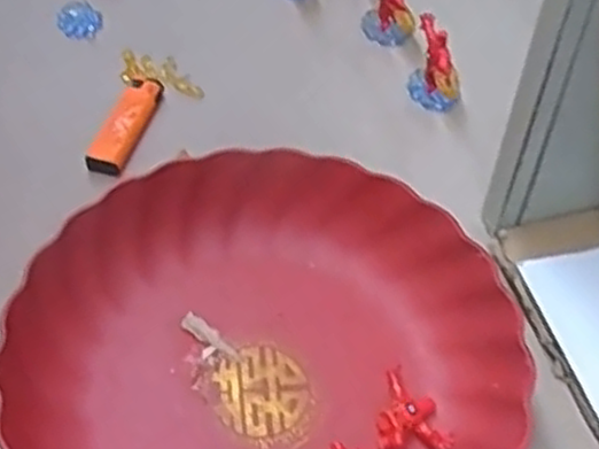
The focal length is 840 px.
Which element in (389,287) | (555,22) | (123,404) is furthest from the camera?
(389,287)

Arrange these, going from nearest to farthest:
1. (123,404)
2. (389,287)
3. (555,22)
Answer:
(555,22)
(123,404)
(389,287)

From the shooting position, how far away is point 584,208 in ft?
1.612

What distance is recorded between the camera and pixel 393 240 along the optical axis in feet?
1.562

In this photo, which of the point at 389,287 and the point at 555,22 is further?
the point at 389,287

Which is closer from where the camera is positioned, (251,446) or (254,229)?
(251,446)

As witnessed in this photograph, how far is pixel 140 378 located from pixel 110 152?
16.6cm

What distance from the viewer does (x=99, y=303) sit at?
44.8cm

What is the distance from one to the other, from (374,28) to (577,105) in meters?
0.226

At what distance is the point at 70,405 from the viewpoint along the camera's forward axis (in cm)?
40.8

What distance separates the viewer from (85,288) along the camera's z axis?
1.466 feet

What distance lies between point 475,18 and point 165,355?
43.7cm

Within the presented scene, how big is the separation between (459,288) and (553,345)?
0.187 feet

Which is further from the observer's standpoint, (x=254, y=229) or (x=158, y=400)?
(x=254, y=229)

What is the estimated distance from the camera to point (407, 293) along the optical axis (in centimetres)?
46.2

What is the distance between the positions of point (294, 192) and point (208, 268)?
66 mm

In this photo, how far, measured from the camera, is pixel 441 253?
1.506 feet

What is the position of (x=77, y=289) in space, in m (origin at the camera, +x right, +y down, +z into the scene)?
(-0.119, 0.035, 0.443)

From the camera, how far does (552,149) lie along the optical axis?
1.464ft

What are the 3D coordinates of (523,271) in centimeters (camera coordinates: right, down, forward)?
(12.0, 2.5, 46.5)

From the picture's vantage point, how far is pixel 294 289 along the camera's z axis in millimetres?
474

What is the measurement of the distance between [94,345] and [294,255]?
12.4cm

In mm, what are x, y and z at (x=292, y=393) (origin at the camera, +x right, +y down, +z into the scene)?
(-4, 87, 435)
